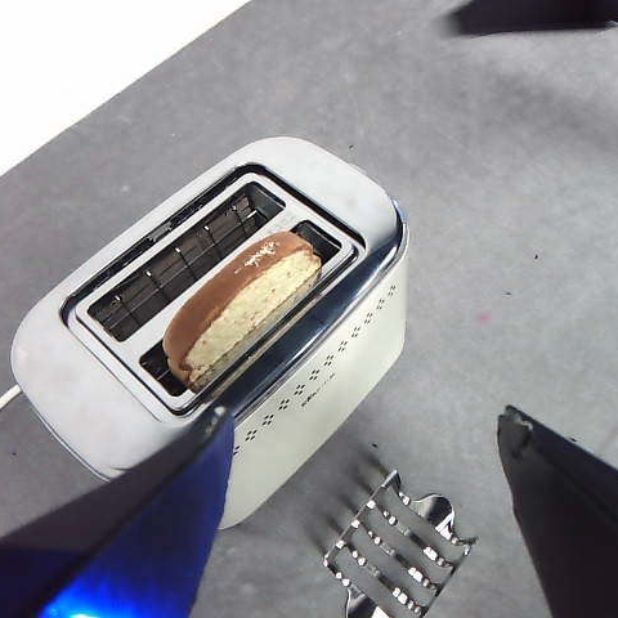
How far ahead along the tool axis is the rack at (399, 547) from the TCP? 249 millimetres
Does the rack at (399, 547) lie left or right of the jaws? Right
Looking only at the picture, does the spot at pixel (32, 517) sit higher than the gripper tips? No
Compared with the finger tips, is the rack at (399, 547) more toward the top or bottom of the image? Bottom
